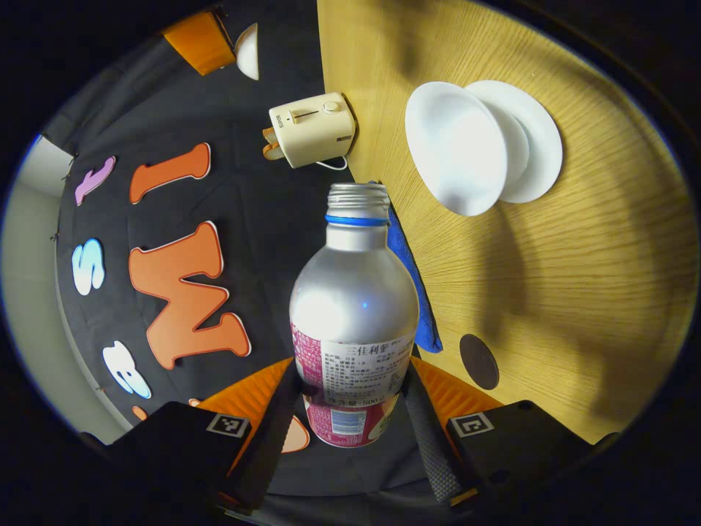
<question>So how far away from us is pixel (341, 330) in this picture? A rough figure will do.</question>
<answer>0.08m</answer>
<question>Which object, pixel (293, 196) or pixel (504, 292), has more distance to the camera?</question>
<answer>pixel (293, 196)</answer>
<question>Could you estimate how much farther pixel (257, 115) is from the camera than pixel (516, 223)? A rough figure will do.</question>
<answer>0.31m</answer>
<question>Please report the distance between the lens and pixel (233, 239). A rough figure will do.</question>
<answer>0.51m</answer>
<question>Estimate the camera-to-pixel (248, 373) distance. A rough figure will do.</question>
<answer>0.45m</answer>
